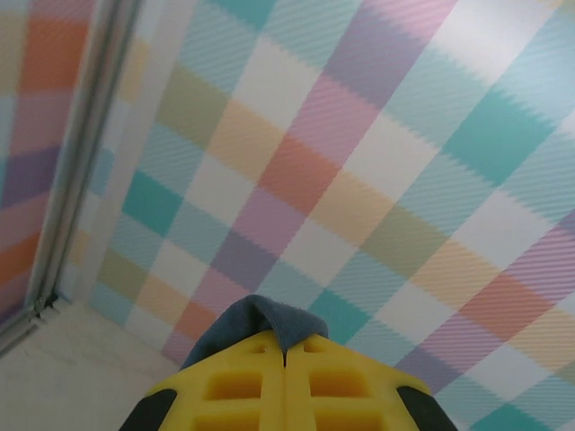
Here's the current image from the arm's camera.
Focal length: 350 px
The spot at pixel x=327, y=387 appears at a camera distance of 72 mm.
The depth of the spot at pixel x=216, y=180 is 523 mm.
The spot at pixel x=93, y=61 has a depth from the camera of 452 mm.
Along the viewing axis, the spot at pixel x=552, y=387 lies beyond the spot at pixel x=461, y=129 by 114 mm.
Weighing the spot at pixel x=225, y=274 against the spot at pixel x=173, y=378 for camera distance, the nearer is the spot at pixel x=173, y=378.
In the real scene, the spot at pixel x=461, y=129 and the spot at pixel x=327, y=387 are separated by 427 mm, point to point.
